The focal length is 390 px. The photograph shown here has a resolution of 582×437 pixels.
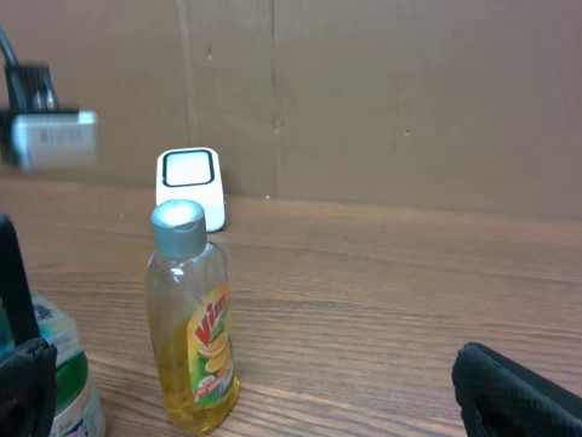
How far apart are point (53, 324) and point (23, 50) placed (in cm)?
65.7

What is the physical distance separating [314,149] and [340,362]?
35.7cm

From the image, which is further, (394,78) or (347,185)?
(347,185)

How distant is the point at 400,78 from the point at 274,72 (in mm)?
177

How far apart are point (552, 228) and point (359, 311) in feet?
1.11

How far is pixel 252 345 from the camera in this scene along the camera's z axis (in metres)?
0.35

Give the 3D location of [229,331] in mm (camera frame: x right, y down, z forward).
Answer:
(-41, 76, 263)

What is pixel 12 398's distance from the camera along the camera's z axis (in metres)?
0.07

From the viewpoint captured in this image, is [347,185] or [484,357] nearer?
[484,357]

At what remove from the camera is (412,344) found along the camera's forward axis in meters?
0.36

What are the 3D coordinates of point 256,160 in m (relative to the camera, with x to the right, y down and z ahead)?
(-0.057, -0.094, 0.639)

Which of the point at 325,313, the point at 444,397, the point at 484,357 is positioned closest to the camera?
the point at 484,357

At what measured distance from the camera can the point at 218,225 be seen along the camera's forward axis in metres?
0.54

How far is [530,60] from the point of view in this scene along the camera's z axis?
506mm

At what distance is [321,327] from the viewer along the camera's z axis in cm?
37.4

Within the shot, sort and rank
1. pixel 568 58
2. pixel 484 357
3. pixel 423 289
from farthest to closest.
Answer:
pixel 568 58
pixel 423 289
pixel 484 357

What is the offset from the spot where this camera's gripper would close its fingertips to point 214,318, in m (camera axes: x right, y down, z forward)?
(-0.042, 0.028, 0.148)

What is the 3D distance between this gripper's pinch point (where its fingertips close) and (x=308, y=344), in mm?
271

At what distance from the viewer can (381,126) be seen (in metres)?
0.58

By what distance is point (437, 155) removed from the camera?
57.8cm

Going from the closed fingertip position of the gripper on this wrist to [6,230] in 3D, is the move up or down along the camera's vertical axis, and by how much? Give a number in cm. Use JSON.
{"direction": "up", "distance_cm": 3.0}

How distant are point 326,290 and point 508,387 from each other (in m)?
0.35

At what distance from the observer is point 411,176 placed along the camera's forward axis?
598 mm

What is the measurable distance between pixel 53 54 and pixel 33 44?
41 mm

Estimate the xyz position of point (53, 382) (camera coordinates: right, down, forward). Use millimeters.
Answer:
(-57, 40, 91)

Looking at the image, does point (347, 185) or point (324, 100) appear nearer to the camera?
point (324, 100)

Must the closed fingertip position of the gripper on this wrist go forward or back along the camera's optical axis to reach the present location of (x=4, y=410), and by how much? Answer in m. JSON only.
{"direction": "back", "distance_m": 0.022}
